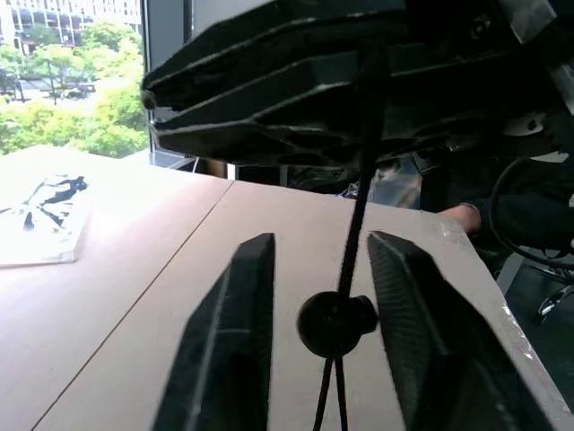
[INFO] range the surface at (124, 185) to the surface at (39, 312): 28.4 cm.
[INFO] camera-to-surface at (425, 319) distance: 6.4 cm.
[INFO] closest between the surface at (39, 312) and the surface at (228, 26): The surface at (228, 26).
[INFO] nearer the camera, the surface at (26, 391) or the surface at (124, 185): The surface at (26, 391).
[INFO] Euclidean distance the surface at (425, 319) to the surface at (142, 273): 37.5 cm.
